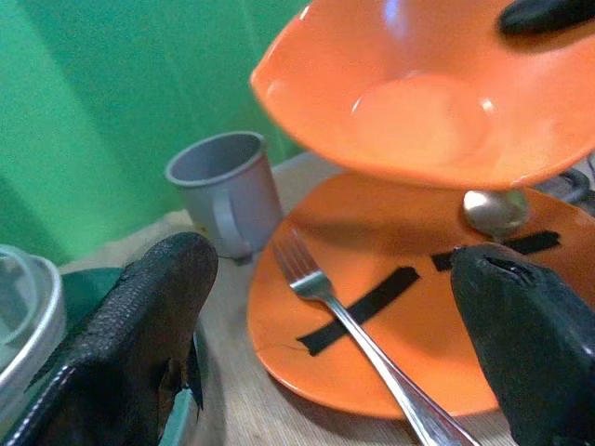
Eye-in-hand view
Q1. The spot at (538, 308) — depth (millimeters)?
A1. 66mm

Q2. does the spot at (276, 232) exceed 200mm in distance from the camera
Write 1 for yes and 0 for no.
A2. 1

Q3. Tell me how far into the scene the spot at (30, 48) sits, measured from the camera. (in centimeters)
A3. 27.7cm

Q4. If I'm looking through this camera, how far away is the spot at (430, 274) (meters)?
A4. 0.234m

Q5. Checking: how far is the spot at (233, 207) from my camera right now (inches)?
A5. 10.1in

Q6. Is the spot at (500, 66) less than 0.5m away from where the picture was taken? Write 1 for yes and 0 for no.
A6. 1

